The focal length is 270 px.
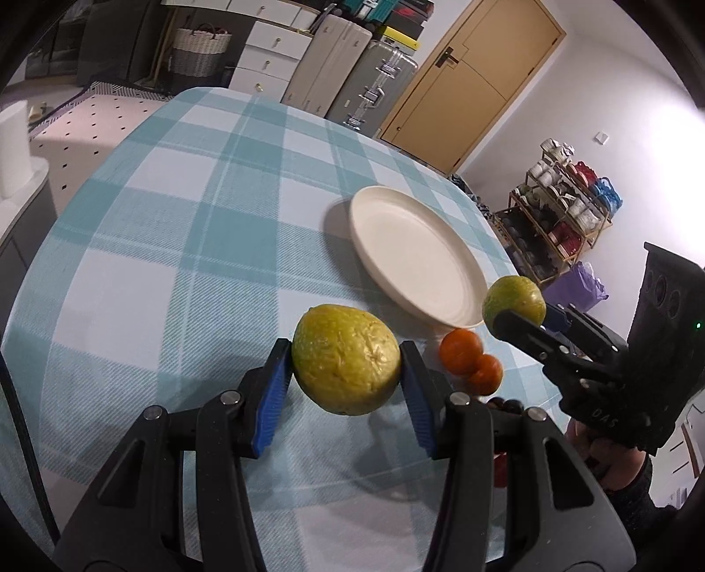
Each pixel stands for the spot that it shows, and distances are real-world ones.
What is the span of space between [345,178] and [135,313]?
0.296 metres

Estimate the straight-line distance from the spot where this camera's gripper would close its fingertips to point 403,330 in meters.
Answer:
0.111

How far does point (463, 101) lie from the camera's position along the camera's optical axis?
180.8cm

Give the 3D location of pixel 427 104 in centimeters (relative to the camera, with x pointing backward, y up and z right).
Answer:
(-183.4, 141.5, 67.6)

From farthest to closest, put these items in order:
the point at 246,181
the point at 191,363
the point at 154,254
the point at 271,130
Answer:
the point at 271,130
the point at 246,181
the point at 154,254
the point at 191,363

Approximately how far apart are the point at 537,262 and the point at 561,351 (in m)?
1.703

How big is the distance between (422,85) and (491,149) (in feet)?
2.970

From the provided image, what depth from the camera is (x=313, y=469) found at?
4.93 inches

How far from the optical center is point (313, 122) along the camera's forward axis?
432 millimetres

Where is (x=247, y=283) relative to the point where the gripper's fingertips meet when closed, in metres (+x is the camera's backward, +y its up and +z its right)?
(-0.050, 0.030, -0.067)

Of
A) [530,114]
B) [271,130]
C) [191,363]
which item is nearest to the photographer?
[191,363]

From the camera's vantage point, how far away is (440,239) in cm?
35.5

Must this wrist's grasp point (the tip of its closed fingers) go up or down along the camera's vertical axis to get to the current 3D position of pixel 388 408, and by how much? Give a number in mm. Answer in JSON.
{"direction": "down", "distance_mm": 58}

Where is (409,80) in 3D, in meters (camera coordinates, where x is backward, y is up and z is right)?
(-1.277, 1.163, 0.379)

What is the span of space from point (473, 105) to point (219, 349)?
8.424ft

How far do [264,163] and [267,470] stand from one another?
289mm

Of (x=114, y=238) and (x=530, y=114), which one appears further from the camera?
(x=530, y=114)

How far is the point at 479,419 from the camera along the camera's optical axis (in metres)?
0.068

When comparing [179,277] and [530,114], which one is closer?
[179,277]

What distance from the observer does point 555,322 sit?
164mm

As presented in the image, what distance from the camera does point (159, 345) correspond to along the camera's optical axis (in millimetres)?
125

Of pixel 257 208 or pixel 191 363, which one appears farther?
pixel 257 208

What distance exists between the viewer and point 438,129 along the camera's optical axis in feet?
6.681

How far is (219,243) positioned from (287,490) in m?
0.172

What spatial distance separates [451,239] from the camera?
35.3cm

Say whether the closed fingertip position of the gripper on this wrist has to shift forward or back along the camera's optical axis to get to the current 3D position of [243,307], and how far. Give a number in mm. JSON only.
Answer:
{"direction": "forward", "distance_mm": 37}

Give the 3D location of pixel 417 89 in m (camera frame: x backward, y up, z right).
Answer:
(-1.726, 1.478, 0.568)
